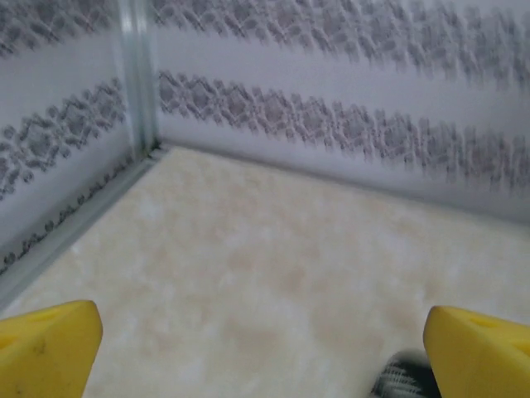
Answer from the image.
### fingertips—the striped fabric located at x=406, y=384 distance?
22.0 centimetres

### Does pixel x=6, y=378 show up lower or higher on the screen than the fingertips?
lower

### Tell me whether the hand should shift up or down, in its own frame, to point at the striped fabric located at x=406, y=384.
down

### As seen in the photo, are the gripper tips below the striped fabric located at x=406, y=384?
no

